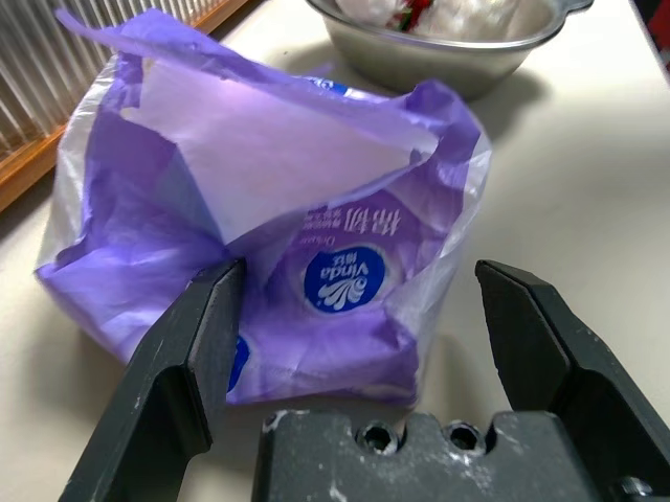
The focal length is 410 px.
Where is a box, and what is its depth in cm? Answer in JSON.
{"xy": [282, 241], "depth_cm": 10.7}
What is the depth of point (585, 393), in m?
0.071
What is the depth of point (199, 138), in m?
0.098
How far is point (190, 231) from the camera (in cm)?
10.8
